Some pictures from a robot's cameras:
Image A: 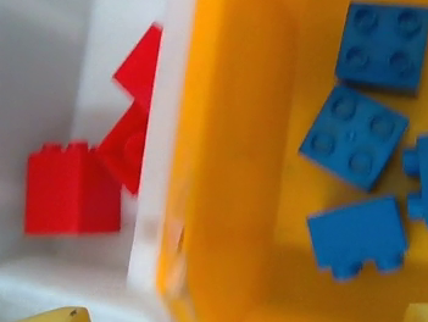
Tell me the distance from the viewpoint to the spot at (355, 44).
0.178 m.
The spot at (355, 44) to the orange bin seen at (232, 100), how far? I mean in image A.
0.059 m.
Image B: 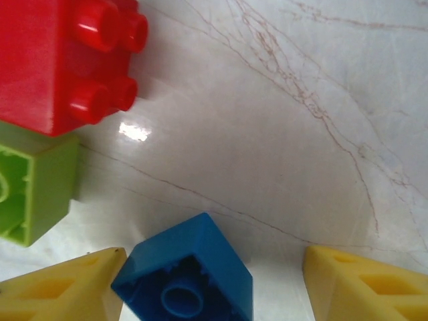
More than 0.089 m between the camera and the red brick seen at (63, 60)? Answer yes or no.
No.
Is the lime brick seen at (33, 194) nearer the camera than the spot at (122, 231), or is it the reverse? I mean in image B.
The lime brick seen at (33, 194).
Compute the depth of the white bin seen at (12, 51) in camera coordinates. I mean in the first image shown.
0.222 m.
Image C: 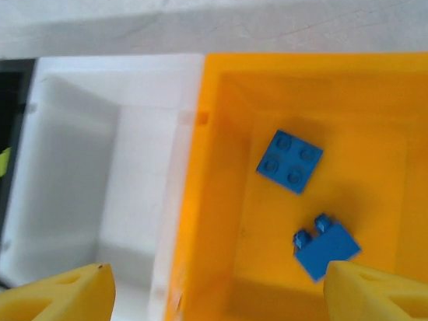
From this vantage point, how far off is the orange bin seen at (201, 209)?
0.149 m.
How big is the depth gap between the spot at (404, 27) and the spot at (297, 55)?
0.056 m.
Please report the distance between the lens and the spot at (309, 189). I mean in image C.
0.204 m.
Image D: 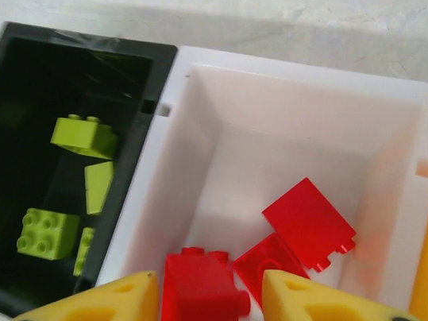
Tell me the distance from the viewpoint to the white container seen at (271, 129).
0.200 m.
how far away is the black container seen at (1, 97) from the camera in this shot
0.189 m.
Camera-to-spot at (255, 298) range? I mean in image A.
0.192 m.
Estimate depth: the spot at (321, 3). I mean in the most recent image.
0.232 m.
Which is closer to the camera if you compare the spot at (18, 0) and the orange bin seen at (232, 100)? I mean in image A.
The orange bin seen at (232, 100).
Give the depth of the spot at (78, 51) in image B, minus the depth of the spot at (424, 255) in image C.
-0.086 m.
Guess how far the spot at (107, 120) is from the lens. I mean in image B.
0.083 m.
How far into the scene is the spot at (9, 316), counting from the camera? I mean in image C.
0.068 m.
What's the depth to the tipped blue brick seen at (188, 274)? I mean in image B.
0.078 m.
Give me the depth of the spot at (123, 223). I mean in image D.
0.141 m.
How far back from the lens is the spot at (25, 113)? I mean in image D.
0.208 m.
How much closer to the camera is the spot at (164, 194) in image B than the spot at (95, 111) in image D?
0.161 m.
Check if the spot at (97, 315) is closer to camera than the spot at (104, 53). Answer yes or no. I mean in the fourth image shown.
Yes.
